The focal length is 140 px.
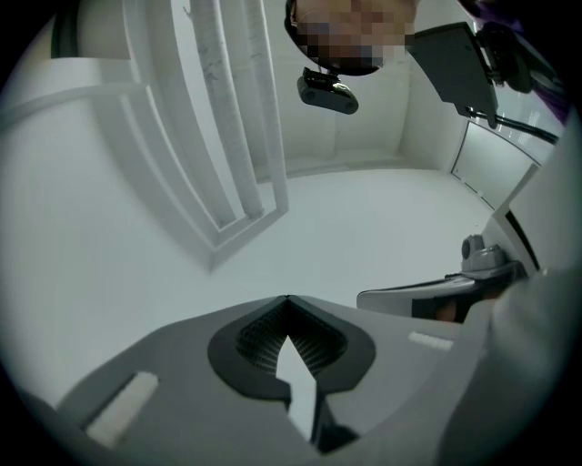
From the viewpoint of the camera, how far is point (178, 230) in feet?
1.665

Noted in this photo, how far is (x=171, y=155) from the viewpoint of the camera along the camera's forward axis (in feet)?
1.571

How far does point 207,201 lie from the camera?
786 millimetres

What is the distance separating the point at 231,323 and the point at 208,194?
887 mm

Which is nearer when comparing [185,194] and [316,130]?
[185,194]

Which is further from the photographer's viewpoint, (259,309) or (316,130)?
(316,130)

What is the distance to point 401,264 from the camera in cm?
61.3

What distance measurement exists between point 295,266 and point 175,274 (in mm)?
531

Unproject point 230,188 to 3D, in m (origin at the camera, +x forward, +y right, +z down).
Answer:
(0.788, -0.364, -0.265)

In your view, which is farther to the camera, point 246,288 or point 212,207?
point 212,207

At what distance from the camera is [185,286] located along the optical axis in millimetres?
476

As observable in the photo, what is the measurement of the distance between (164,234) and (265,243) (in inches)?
19.78

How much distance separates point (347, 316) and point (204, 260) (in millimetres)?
768

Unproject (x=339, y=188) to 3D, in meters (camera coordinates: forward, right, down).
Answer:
(1.082, 0.414, -0.359)

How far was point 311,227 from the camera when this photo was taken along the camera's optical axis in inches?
32.82

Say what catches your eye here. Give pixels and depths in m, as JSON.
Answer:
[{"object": "white framed panel", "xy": [227, 136], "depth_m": 0.564}]

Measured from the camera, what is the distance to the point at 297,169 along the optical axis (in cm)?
142.6

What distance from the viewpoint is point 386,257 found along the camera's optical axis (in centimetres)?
65.3
